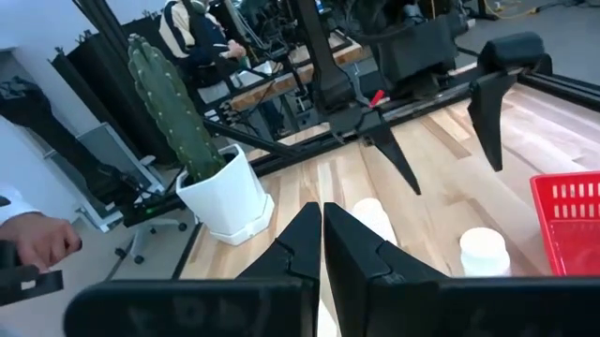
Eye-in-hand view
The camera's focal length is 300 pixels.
The range from the camera to point (168, 172) is 338.8 cm.
The distance of point (110, 260) from point (562, 124) is about 310.1 cm.
The camera sees point (203, 170) at a depth of 51.9 cm.
Looking at point (557, 212) and point (508, 71), what sits nearer the lens is point (508, 71).
Weighing point (351, 166) against point (110, 260) for camera distance, the nearer is point (351, 166).
Straight-line distance, point (557, 212) to point (168, 172): 351.5 cm.
The distance separating point (508, 71) and point (351, 166) is roughly 38.6 cm.
